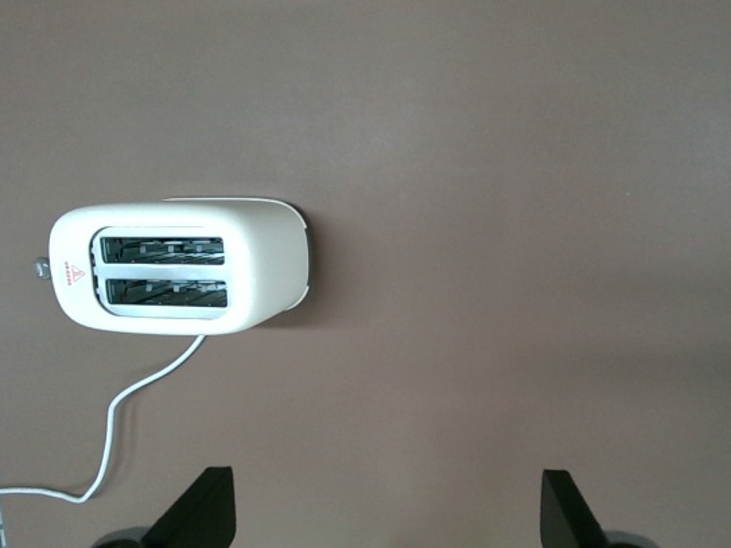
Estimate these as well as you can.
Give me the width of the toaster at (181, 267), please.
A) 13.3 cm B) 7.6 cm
A
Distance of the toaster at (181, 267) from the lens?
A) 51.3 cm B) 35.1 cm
A
